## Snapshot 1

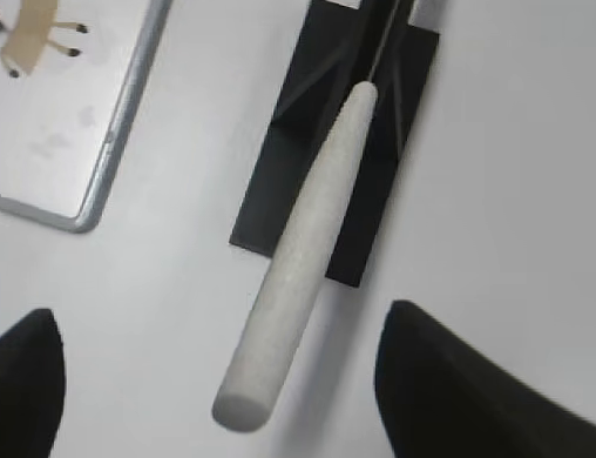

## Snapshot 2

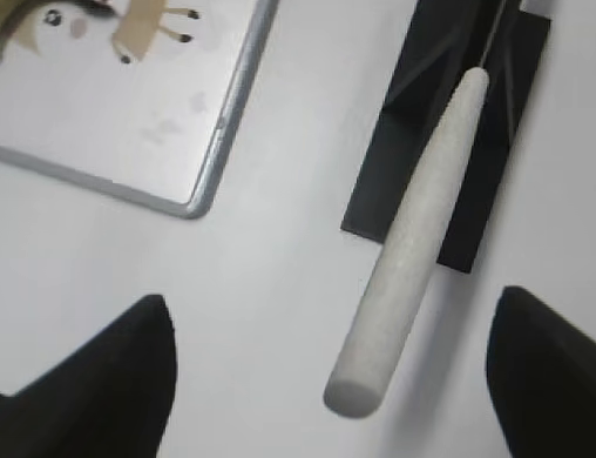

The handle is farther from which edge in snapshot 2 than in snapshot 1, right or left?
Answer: Left.
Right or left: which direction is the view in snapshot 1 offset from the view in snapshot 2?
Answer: Right.
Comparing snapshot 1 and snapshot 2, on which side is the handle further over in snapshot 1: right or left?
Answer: Left.
